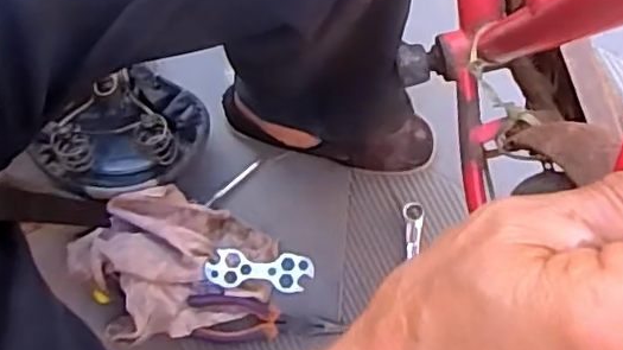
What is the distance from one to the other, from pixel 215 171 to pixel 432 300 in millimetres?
637

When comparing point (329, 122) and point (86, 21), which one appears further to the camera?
point (329, 122)

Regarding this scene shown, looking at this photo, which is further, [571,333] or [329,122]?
[329,122]

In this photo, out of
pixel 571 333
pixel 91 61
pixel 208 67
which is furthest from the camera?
pixel 208 67

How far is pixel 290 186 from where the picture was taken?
83.4 cm

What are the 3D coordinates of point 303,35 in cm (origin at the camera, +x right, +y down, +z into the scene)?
(-0.6, -9.3, 45.2)

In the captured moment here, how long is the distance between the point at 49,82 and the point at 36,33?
0.139ft

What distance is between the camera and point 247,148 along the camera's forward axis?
0.829m

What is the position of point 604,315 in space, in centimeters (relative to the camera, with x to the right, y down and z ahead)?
(7.3, 3.5, 17.2)

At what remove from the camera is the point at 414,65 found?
562 mm

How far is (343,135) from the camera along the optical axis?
28.09 inches

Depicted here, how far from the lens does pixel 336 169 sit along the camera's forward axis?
838 millimetres

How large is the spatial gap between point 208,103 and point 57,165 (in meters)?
0.188

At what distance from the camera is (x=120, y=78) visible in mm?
782

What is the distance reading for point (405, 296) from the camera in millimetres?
209

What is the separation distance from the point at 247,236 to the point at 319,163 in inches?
4.95

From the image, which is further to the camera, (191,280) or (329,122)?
(191,280)

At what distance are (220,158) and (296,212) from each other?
0.372ft

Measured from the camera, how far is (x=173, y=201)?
792 mm

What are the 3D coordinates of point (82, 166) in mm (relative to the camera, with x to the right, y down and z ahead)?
(-267, -10, 790)

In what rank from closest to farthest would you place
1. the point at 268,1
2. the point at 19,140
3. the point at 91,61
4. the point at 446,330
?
1. the point at 446,330
2. the point at 268,1
3. the point at 91,61
4. the point at 19,140

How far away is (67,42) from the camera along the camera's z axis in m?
0.440

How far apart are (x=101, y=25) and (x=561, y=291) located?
0.343 meters
